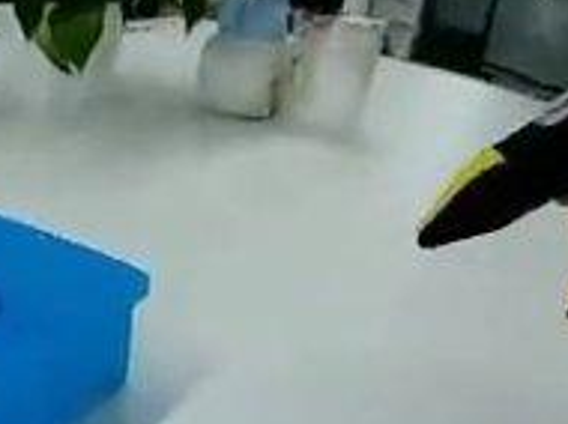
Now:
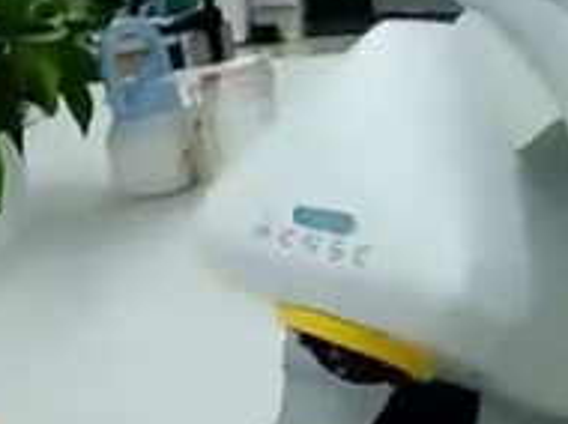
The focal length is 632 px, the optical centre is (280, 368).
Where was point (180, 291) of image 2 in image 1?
[230, 190]
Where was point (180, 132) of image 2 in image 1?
[276, 64]
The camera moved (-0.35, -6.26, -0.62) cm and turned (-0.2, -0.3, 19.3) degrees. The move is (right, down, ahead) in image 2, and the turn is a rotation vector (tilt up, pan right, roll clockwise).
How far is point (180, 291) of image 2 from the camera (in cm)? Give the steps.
Match in image 1: (230, 190)
Lens distortion: too large to triangulate
Depth: about 50.0 cm
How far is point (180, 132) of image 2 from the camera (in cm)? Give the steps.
Match in image 1: (276, 64)
Lens distortion: too large to triangulate
Depth: about 64.8 cm
